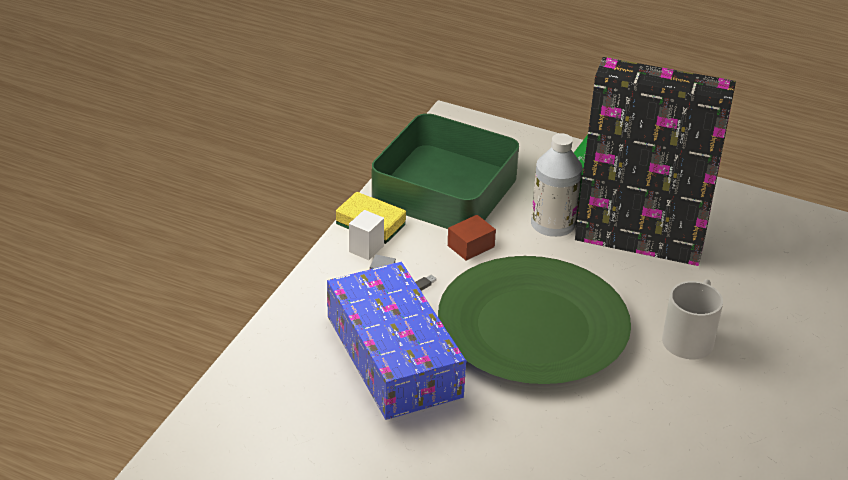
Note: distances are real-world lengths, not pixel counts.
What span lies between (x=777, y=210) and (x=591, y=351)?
473mm

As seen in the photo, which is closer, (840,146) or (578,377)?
(578,377)

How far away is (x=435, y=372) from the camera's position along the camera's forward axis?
5.825ft

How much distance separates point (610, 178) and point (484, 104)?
5.811 feet

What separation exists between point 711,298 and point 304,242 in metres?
1.520

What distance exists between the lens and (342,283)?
1.898 metres

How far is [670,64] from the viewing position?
3953 millimetres

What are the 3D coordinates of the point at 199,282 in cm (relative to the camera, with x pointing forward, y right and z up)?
(314.0, -50.7, -9.6)

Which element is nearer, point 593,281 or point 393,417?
point 393,417

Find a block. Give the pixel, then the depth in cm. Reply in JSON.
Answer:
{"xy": [366, 235], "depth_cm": 202.0}

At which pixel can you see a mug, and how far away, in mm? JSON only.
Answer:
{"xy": [692, 319], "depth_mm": 1856}

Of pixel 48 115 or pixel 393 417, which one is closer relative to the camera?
pixel 393 417

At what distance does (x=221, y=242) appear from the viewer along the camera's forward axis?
325.5 cm

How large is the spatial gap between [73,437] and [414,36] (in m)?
1.743

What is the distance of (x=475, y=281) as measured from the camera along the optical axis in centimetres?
199.3

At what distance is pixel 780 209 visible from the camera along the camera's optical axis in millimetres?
2177

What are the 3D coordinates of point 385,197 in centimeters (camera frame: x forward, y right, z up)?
(213.3, -5.9, 6.5)

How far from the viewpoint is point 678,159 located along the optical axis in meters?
1.959

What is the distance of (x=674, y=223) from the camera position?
2.026 metres
